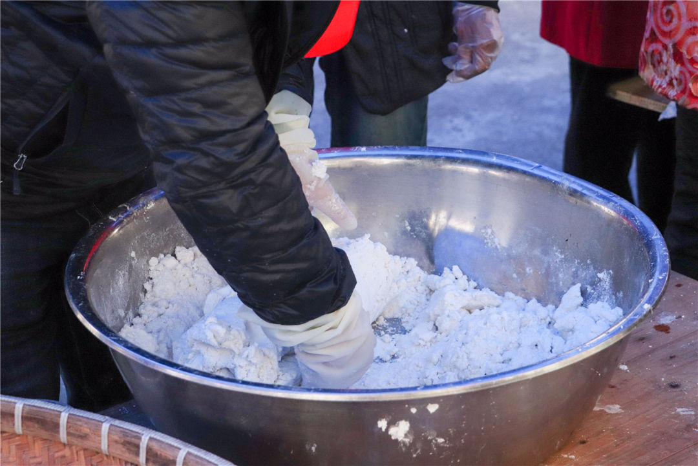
**What's the z-distance of the plastic glove near <305, 156> from the camera? Roughly is fine.**
Approximately 1.3 meters

**What's the camera depth reading for the clear plastic glove near <326, 343>? Roughly is fine.**
Approximately 1.1 meters

**At what distance from the camera does the blue jeans near <371, 123> appear? Roughly is fine.**
Approximately 1.8 meters

